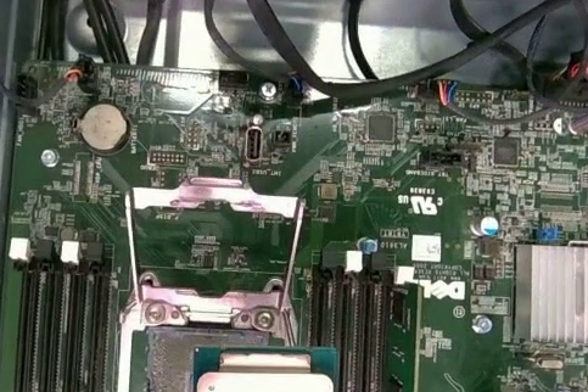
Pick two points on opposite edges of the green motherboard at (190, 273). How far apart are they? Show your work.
Actual size ≈ 22.9 cm
Opposite edges: (5, 273), (520, 273)
Size in the image = 520 - 5 = 515 px
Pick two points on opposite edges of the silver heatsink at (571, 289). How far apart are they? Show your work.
Actual size ≈ 4.1 cm
Opposite edges: (570, 343), (573, 248)
Size in the image = √((573 - 570)² + (343 - 248)²) = 95 px
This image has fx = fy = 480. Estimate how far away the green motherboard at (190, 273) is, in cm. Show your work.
Distance = focal length · actual size / size in the image = 480 · 22.9 / 515 = 21.3 cm
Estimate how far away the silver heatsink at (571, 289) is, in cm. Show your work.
Distance = focal length · actual size / size in the image = 480 · 4.1 / 95 = 20.7 cm
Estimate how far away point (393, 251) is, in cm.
21.6
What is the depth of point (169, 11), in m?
0.23
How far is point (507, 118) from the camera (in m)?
0.21
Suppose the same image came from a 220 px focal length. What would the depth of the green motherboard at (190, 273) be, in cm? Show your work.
Distance = focal length · actual size / size in the image = 220 · 22.9 / 515 = 9.8 cm
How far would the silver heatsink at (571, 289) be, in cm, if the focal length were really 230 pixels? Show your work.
Distance = focal length · actual size / size in the image = 230 · 4.1 / 95 = 9.9 cm
